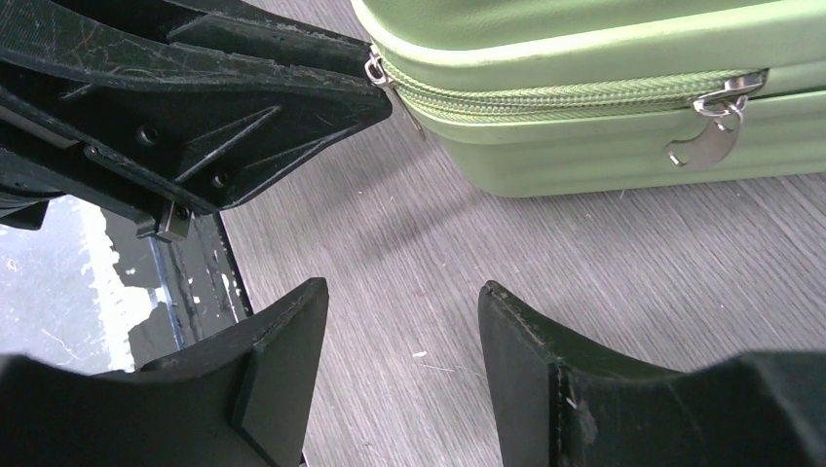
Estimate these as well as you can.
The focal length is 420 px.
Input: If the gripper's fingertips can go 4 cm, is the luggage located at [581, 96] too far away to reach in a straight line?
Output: yes
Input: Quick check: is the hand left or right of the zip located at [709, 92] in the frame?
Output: left
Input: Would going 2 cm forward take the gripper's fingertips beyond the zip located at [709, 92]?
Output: yes
